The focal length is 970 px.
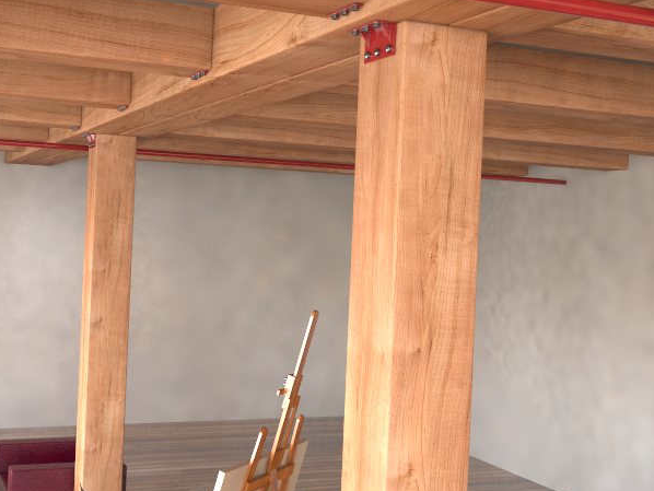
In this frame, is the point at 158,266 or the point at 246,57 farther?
the point at 158,266

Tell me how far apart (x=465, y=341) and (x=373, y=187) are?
55cm

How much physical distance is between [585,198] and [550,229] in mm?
587

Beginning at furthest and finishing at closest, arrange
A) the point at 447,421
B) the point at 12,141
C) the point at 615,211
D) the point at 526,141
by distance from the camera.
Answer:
the point at 615,211
the point at 12,141
the point at 526,141
the point at 447,421

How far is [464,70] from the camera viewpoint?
9.72 feet

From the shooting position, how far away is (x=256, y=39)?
3672 mm

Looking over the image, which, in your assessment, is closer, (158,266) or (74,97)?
(74,97)

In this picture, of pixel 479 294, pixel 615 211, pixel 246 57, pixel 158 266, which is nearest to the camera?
pixel 246 57

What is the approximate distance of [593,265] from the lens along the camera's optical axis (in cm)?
930

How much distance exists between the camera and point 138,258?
11751 millimetres

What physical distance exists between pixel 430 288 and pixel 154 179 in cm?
924

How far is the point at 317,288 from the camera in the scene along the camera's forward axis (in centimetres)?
1279

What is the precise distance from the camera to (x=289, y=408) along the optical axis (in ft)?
12.5

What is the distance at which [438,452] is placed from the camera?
9.73ft

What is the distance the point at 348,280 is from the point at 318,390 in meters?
1.51

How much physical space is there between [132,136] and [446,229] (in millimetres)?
4448

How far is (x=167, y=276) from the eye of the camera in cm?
1191

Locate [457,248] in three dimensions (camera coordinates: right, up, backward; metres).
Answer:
(0.40, -0.01, -2.97)

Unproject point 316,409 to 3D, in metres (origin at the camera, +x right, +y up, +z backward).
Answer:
(-0.14, -2.16, -12.83)

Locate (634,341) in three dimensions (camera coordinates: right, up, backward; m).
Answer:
(2.73, -0.85, -8.78)

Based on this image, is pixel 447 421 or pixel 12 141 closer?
pixel 447 421

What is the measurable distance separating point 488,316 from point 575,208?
1.82 metres

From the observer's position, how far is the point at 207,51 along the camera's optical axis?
4.14 metres
